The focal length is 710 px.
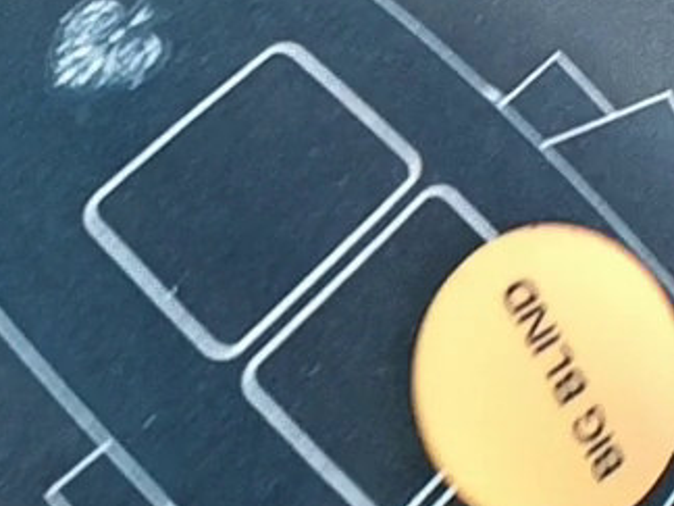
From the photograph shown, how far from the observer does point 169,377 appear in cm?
10.0

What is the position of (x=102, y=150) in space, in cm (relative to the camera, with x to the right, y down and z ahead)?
(-3.7, -1.6, 10.7)

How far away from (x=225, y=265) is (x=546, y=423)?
55mm

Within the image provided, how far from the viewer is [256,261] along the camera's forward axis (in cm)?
10.7

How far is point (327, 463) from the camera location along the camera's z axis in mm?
101

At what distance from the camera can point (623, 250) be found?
118 millimetres

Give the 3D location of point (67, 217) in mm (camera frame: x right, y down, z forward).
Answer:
(-41, -6, 104)

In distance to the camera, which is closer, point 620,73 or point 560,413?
point 560,413

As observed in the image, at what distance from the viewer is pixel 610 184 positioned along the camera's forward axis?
0.122 metres

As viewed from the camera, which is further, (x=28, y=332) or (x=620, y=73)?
(x=620, y=73)

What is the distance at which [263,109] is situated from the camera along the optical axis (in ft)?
0.373

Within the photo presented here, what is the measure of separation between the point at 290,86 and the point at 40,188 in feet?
0.145

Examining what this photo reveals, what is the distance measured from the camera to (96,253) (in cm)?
10.3

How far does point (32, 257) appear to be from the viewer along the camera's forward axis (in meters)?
0.101

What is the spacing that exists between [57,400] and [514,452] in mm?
69

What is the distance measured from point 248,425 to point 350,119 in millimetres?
52

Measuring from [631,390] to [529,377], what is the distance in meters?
0.020

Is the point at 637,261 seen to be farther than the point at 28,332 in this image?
Yes

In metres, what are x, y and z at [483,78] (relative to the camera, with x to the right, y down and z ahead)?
(0.027, -0.031, 0.122)

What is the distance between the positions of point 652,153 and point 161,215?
9.0 cm

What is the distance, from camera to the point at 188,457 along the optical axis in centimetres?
9.8
